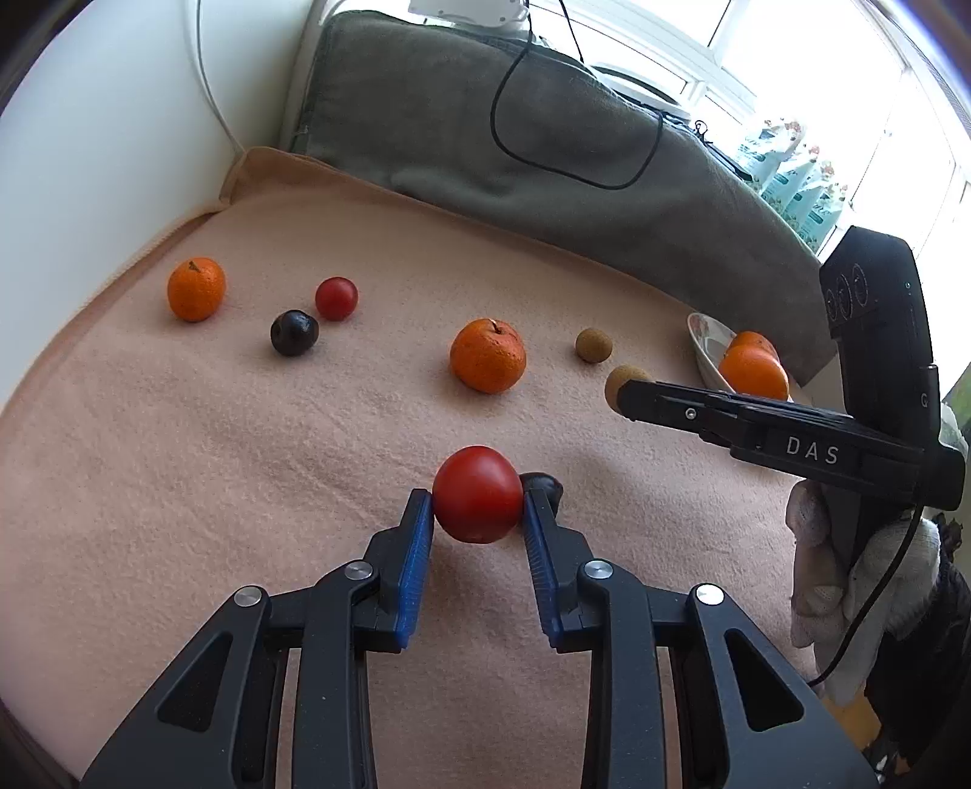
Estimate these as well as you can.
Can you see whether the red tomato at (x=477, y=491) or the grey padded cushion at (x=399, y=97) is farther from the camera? grey padded cushion
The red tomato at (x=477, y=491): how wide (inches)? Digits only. 1
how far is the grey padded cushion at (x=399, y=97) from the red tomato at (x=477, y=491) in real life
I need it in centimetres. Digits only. 35
